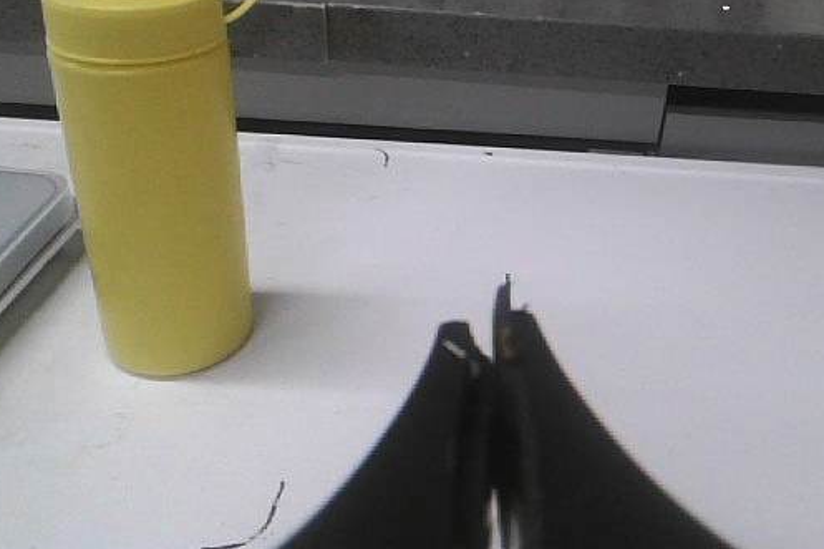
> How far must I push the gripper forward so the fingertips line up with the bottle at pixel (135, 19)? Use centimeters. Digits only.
17.9
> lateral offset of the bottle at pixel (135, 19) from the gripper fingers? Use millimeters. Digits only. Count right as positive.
-120
